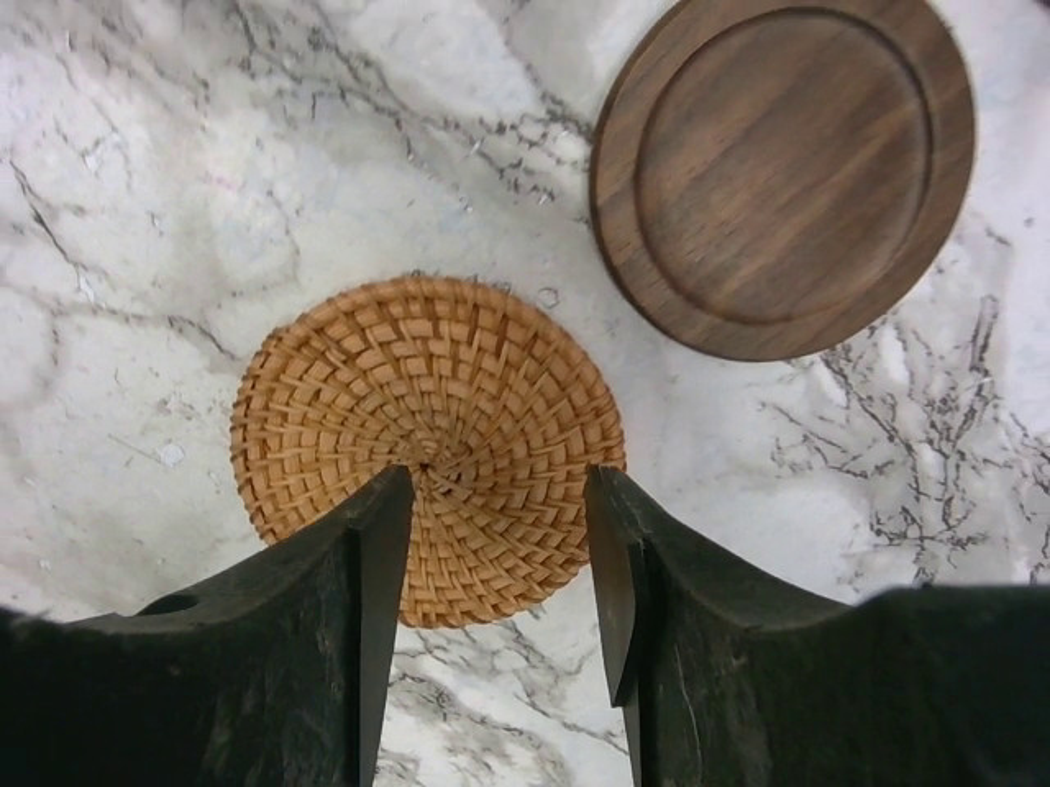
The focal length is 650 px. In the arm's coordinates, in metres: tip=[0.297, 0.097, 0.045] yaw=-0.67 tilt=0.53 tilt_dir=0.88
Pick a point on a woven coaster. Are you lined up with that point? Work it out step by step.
Woven coaster: at (427, 410)
Spot straight below the gripper: (499, 432)
Error right in the image: about -0.019 m
Error up in the image: about 0.006 m
Image right, in the arm's axes = (cos(yaw), sin(yaw)) = (cos(-0.67), sin(-0.67)) = (0.784, -0.621)
Image up, in the arm's axes = (-sin(yaw), cos(yaw)) = (0.621, 0.784)
Move = error right * image right + error up * image up = -0.019 * (0.784, -0.621) + 0.006 * (0.621, 0.784) = (-0.011, 0.017) m
New position = tip + move = (0.297, 0.097) + (-0.011, 0.017) = (0.286, 0.114) m
Length of the move = sqrt((-0.011)^2 + 0.017^2) = 0.02025 m
Lined up (within 0.02 m)? 0.02025 >= 0.02, so no
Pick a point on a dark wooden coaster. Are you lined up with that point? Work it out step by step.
Dark wooden coaster: at (783, 172)
Spot straight below the gripper: (499, 432)
Error right in the image: about 0.066 m
Error up in the image: about 0.066 m
Image right, in the arm's axes = (cos(yaw), sin(yaw)) = (cos(-0.67), sin(-0.67)) = (0.784, -0.621)
Image up, in the arm's axes = (-sin(yaw), cos(yaw)) = (0.621, 0.784)
Move = error right * image right + error up * image up = 0.066 * (0.784, -0.621) + 0.066 * (0.621, 0.784) = (0.093, 0.011) m
New position = tip + move = (0.297, 0.097) + (0.093, 0.011) = (0.390, 0.108) m
Length of the move = sqrt(0.093^2 + 0.011^2) = 0.094 m
Lined up (within 0.02 m)? 0.094 >= 0.02, so no
